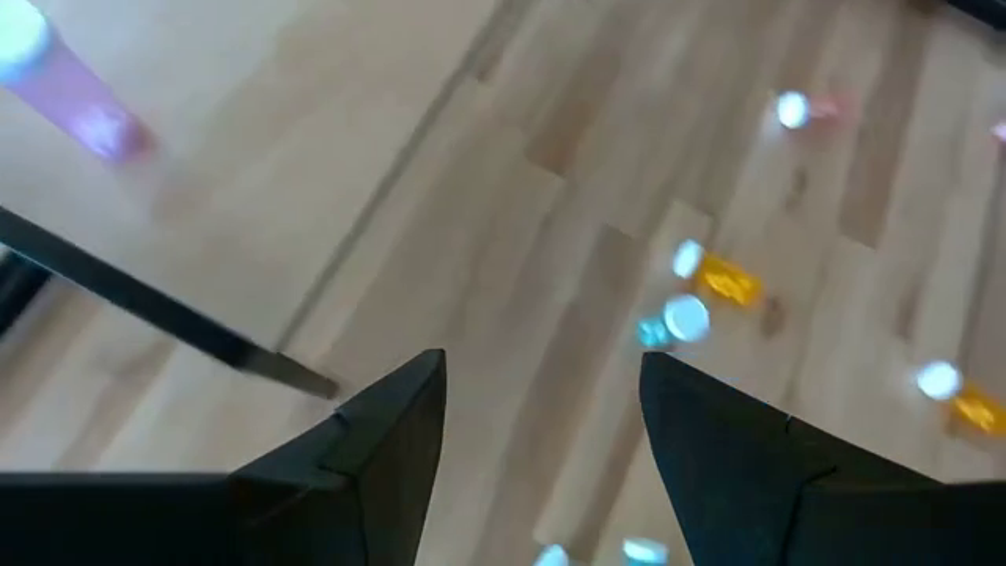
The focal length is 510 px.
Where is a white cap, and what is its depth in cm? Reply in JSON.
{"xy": [937, 378], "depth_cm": 39.4}
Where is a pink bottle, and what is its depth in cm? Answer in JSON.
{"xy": [43, 73], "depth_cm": 16.1}
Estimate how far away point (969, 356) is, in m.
0.418
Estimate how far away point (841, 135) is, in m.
0.462
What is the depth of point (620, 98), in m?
0.440
